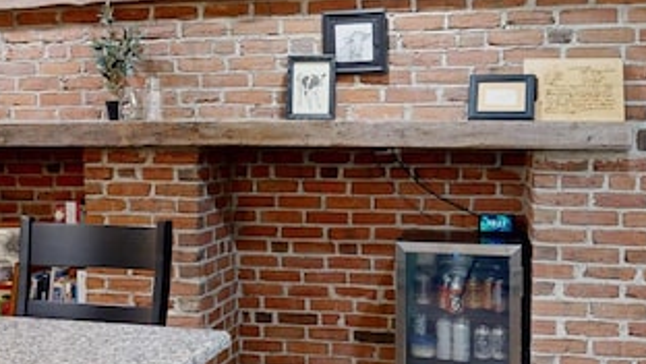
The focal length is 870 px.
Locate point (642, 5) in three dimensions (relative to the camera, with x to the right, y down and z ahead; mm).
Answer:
(1109, -618, 3067)

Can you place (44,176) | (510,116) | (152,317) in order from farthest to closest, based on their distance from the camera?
(44,176), (510,116), (152,317)

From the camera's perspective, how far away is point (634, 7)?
3072 millimetres

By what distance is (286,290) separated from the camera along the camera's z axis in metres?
3.81

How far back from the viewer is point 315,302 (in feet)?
12.4

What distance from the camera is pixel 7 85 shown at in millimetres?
3643

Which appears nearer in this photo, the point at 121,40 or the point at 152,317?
the point at 152,317

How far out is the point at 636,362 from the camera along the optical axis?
3.12m

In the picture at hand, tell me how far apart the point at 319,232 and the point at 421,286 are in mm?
569

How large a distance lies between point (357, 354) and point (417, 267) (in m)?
0.63

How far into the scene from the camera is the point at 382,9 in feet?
10.8

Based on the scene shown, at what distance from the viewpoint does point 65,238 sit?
2.21m

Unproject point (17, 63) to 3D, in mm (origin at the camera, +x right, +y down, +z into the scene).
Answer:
(-1306, -508, 3625)

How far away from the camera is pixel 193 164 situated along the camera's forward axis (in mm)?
3383

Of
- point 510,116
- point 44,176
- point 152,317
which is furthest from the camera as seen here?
point 44,176

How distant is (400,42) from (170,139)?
0.95 meters

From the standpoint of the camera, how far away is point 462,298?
335cm

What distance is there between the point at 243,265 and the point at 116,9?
1.23 meters

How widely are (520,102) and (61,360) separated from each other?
2.01m

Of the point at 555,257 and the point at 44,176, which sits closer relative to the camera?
the point at 555,257

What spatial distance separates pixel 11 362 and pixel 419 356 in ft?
6.80

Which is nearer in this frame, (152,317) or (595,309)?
(152,317)

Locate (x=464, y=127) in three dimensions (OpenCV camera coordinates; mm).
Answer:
(497, -195, 3096)
